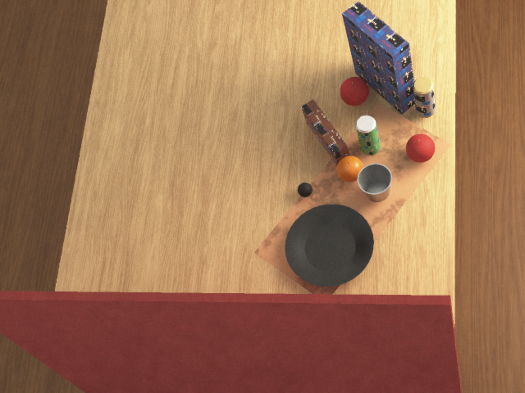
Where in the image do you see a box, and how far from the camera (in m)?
[380,56], 2.552 m

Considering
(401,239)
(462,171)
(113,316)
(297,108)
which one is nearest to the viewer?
(113,316)

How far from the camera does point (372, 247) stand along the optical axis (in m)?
2.56

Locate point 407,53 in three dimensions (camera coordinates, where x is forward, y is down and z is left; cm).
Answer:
(251.6, -36.2, -36.6)

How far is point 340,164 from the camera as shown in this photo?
2639 mm

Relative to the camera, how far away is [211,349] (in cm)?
240.9

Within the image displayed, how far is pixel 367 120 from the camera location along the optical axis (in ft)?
8.50

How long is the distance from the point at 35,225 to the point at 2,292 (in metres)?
1.53

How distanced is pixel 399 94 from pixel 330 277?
1.704 feet

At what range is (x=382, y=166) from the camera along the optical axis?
2.59 m

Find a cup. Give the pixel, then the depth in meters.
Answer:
[375, 182], 2.655 meters

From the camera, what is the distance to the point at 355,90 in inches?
106.83

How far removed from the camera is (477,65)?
3.60 m

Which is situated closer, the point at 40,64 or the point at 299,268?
the point at 299,268

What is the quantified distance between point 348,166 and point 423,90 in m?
0.28

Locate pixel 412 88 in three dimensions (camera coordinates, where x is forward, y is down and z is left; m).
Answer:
(2.665, -0.289, -0.401)

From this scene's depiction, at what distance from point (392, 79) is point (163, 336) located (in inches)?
35.07

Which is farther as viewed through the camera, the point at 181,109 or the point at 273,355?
the point at 181,109

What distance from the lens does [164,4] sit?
3.07 meters
